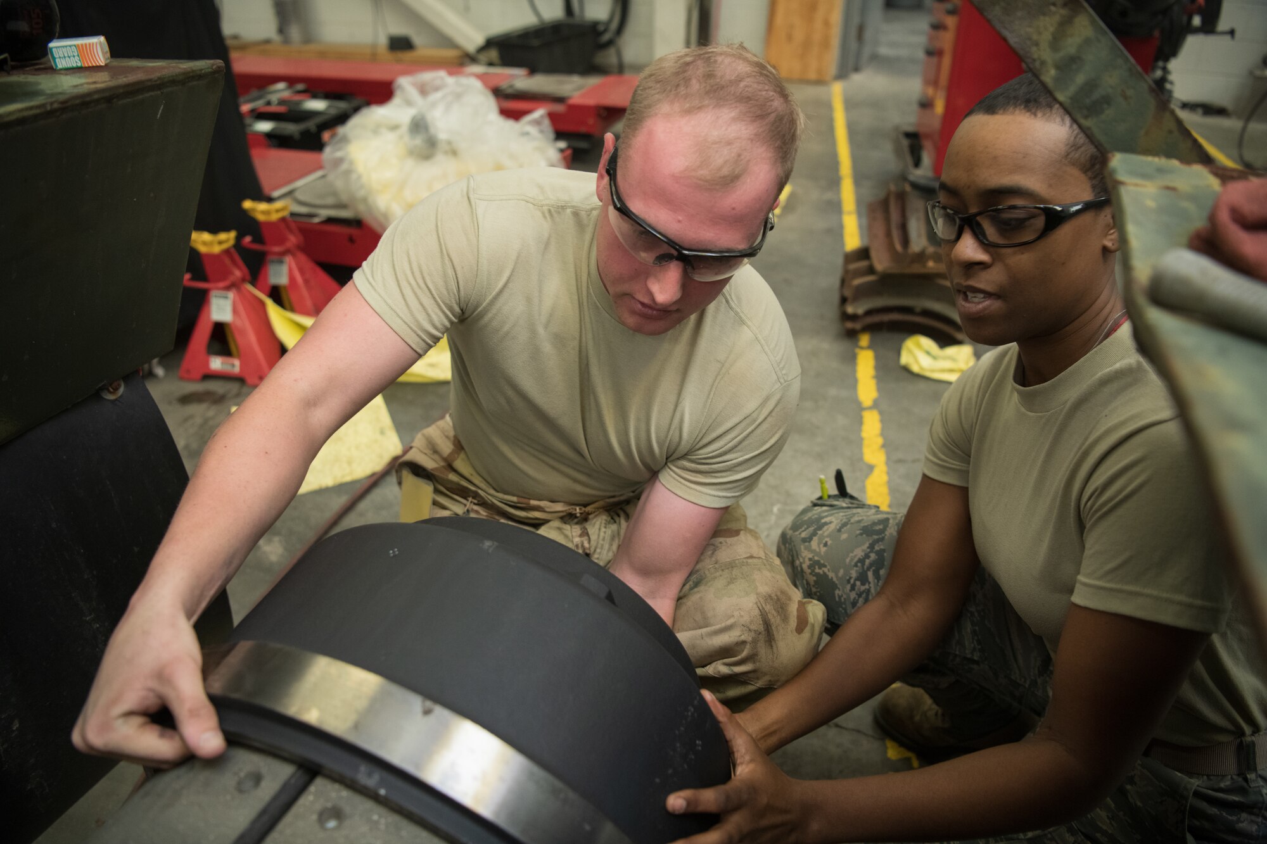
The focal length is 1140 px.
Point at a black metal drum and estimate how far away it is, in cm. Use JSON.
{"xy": [452, 694], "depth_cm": 78.8}
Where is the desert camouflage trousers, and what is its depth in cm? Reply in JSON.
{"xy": [712, 599], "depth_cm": 127.0}
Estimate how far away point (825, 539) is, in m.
1.418
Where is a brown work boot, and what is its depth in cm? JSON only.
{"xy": [937, 726], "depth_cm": 144.3}
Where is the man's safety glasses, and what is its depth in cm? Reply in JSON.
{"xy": [1006, 222], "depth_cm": 104.0}
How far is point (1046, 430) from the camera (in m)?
1.086
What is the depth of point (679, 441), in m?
1.227
